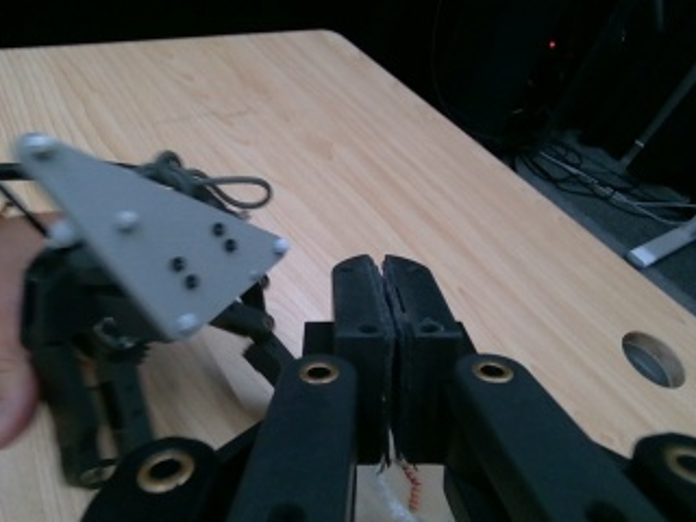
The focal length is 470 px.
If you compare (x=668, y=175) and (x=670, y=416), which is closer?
(x=670, y=416)

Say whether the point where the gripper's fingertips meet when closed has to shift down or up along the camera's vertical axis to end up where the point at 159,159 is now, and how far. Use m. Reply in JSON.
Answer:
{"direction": "up", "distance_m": 0.049}

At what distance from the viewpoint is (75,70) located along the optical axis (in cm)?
44.3

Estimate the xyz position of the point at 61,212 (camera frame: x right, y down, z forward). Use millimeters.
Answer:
(-87, -15, 142)

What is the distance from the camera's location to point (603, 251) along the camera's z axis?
0.448 meters

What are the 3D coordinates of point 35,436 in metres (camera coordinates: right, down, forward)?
(-0.153, 0.086, 0.227)

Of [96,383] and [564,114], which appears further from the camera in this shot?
[564,114]

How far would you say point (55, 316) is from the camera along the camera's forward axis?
174 millimetres

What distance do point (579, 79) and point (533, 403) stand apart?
2.016 metres

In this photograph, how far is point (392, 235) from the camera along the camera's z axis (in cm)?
39.0

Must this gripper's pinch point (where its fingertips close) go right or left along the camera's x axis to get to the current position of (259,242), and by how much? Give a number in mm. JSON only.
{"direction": "left", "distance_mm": 42}

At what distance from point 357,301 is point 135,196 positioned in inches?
4.03

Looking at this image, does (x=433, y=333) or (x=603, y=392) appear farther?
(x=603, y=392)

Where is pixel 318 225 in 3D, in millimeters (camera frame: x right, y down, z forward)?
(-24, -29, 379)

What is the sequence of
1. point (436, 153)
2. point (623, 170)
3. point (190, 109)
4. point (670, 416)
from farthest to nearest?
point (623, 170), point (436, 153), point (190, 109), point (670, 416)

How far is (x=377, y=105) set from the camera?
0.535 metres

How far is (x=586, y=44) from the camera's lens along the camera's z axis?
1779 millimetres

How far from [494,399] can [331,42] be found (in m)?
0.641

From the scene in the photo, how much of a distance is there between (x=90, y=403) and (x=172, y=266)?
0.071 m

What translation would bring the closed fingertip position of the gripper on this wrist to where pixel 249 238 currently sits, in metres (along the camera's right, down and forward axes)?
(-0.046, -0.015, 0.074)

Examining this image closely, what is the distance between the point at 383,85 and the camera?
0.573 metres

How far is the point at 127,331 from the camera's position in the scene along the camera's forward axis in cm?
18.4

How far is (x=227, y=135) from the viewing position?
430 mm

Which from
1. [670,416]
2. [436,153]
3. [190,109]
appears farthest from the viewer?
[436,153]

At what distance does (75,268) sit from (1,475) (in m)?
0.118

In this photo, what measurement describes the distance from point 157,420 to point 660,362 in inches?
14.42

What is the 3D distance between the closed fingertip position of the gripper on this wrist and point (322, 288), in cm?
22.4
